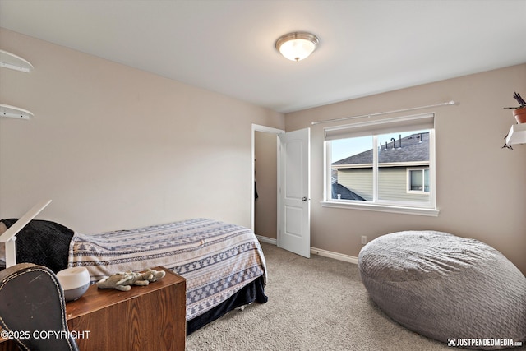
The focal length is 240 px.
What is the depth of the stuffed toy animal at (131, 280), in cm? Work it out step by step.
Endpoints: (96, 286), (165, 275)
Actual size ≈ 39.4 cm
Size in the image = √((165 - 96)² + (286 - 275)²) = 70 px
Depth = focal length · actual size / size in the image = 240 · 39.4 / 70 = 135.1 cm
